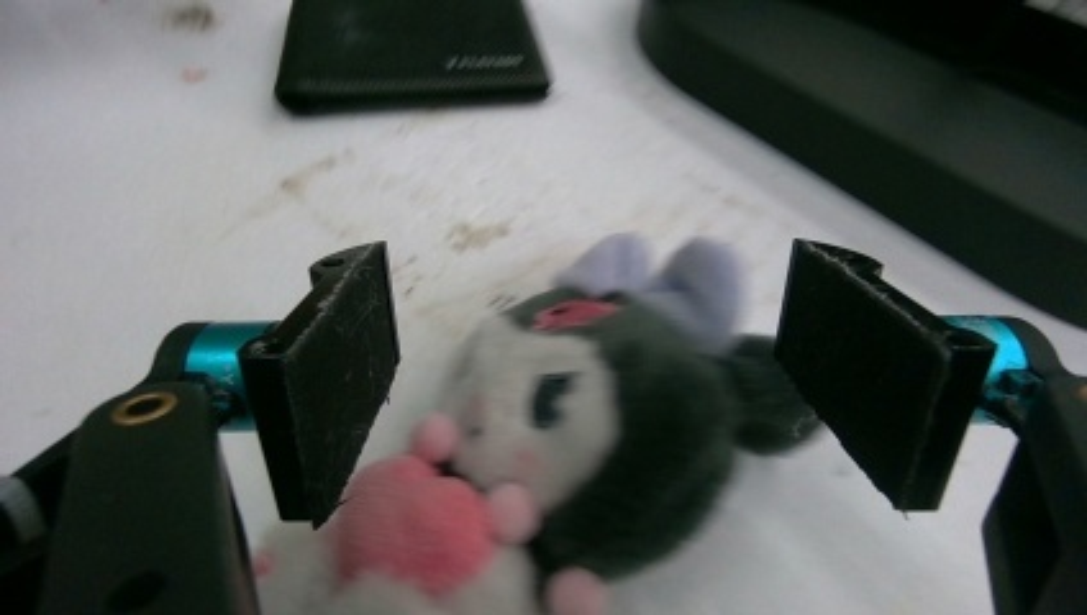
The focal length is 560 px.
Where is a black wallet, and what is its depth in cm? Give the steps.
Position in the image: (375, 52)
Edges: (283, 56), (539, 56)
Size in the image = 539 - 283 = 256 px
Actual size ≈ 11.2 cm
Distance = focal length · actual size / size in the image = 560 · 11.2 / 256 = 24.5 cm
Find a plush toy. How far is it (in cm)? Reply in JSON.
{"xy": [552, 483], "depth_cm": 11.9}
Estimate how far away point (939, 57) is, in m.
0.290
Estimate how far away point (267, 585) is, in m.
0.124
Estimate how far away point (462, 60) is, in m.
0.246
